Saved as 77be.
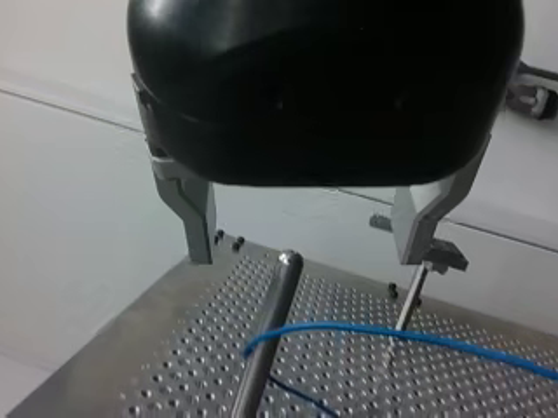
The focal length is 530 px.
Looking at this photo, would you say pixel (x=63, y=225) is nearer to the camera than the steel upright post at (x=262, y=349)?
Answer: Nope.
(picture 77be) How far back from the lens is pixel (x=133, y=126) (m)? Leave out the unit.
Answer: 1.21
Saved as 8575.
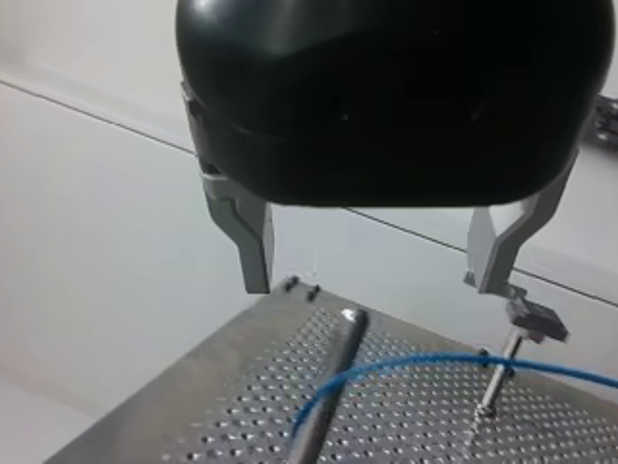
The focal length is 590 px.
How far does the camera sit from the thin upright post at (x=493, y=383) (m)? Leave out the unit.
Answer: 0.54
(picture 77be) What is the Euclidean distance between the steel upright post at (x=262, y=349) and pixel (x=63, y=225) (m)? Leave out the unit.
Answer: 1.18
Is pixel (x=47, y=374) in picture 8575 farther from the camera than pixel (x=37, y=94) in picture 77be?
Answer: Yep.
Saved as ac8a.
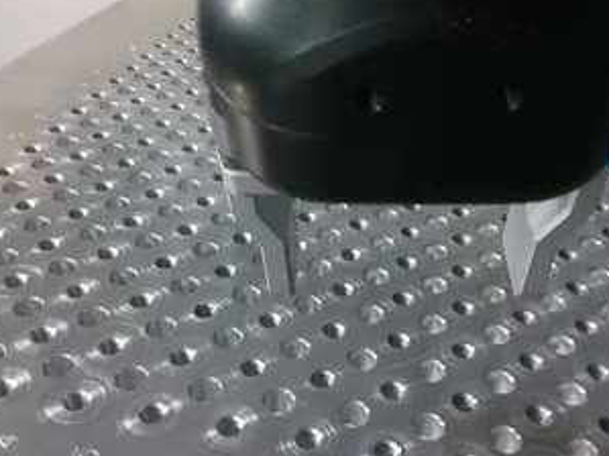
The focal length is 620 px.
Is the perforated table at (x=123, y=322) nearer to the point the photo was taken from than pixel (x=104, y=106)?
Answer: Yep.
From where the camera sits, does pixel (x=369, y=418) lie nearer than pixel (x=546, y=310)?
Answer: Yep.
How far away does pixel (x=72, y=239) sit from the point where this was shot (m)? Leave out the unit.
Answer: 0.22
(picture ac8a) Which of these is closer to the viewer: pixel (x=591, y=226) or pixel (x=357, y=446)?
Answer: pixel (x=357, y=446)
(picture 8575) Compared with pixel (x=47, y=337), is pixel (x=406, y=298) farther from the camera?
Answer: Nope.
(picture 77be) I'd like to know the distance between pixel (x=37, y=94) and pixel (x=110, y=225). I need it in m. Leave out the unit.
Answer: 0.35
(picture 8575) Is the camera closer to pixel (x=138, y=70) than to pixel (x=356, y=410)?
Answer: Nope.
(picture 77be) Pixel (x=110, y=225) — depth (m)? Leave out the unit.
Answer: 1.27
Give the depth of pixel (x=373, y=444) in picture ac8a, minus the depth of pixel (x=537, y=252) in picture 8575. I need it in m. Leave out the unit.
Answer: -1.10
